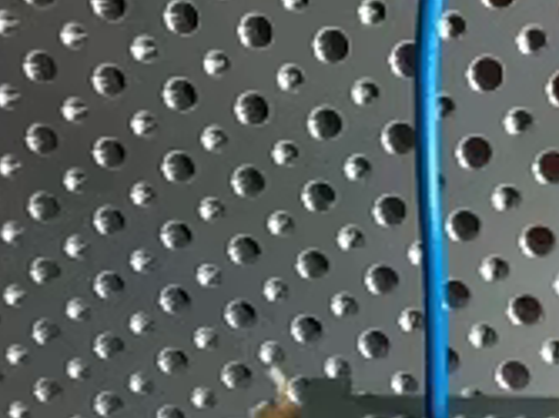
What's the camera depth reading for the point at (383,48) (cm)?
approximately 25.6 centimeters
How far is the point at (557,38) from the point at (379,299) (cm)?
approximately 8.5 centimeters
Tell me the distance from the camera to the point at (78,8). Use cm.
approximately 28.2 centimeters
What depth would a depth sensor at the camera report for the point at (379,299) (cm)?
approximately 27.6 centimeters
How far from the point at (383,48) is the point at (78,8) (cm)?
approximately 8.2 centimeters
I'd like the distance from the camera to the point at (232,15). Use cm.
approximately 26.7 centimeters
i need the depth for the point at (202,25)
Use cm.
approximately 27.1 centimeters
which of the point at (557,38) and the point at (5,249) does the camera see from farther away
the point at (5,249)
